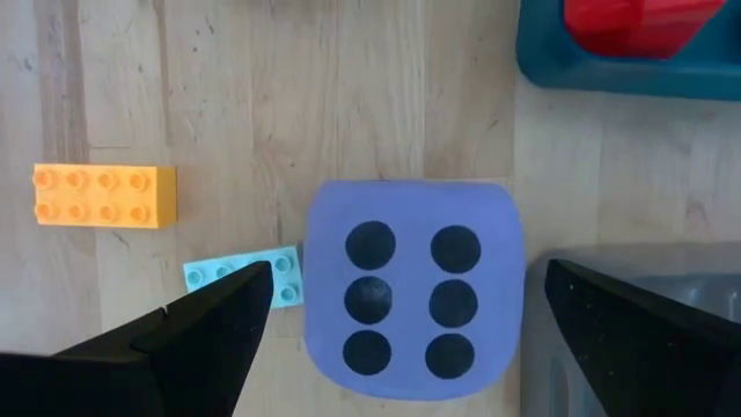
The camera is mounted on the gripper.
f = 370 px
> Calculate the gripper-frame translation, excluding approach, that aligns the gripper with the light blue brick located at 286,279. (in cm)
5.6cm to the left and 4.9cm down.
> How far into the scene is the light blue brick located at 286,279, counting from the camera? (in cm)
About 19.9cm from the camera.
